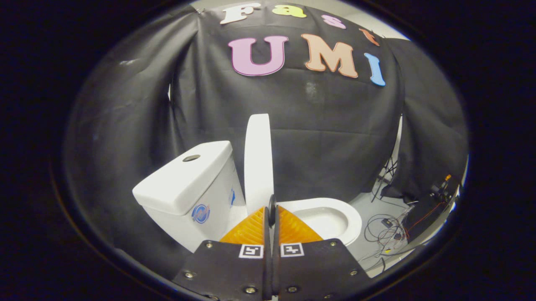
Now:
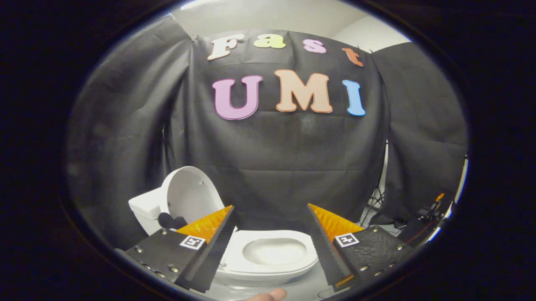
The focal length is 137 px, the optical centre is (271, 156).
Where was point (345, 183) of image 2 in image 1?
[367, 148]
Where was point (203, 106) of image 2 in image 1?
[217, 64]
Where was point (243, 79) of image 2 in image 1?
[265, 38]
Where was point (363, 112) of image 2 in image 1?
[384, 83]
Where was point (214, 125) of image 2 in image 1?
[231, 82]
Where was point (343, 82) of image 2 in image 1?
[365, 54]
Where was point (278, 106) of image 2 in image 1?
[307, 64]
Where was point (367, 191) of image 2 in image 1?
[383, 159]
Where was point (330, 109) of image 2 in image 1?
[355, 75]
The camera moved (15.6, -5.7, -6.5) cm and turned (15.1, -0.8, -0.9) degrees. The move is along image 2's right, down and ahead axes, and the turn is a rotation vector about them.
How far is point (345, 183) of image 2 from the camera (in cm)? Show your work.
Same point in image 1: (367, 148)
Lens distortion: too large to triangulate
Estimated depth ~ 76.8 cm
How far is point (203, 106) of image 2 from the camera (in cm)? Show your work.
Same point in image 1: (217, 64)
Lens distortion: too large to triangulate
Estimated depth ~ 73.5 cm
